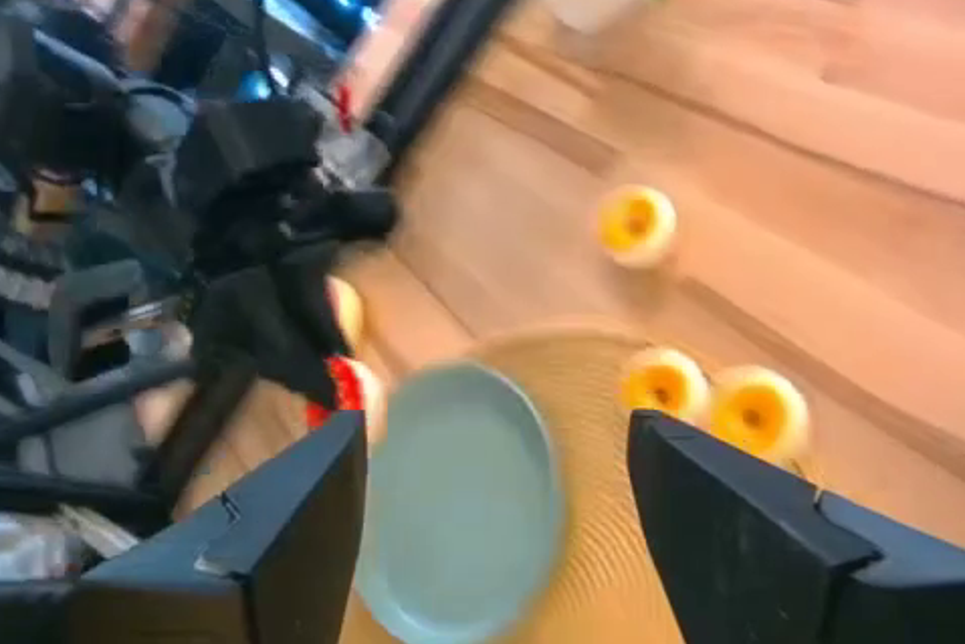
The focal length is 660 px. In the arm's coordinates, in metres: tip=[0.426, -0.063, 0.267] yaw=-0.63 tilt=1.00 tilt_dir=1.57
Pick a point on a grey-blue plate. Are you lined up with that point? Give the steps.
Grey-blue plate: pixel (463, 527)
Going straight down, the gripper lands at: (882, 546)
Error right in the picture ≈ -0.235 m
Error up in the picture ≈ 0.024 m
Picture right, in the arm's axes = (cos(yaw), sin(yaw)) = (cos(-0.63), sin(-0.63)) = (0.808, -0.589)
Picture up, in the arm's axes = (-sin(yaw), cos(yaw)) = (0.589, 0.808)
Move = error right × picture right + error up × picture up = -0.235 × (0.808, -0.589) + 0.024 × (0.589, 0.808) = (-0.176, 0.158) m
Goal = tip + move = (0.426, -0.063) + (-0.176, 0.158) = (0.250, 0.095) m
Length of the move = √((-0.176)² + 0.158²) = 0.237 m
Lined up (within 0.02 m)? 0.237 ≥ 0.02, so no
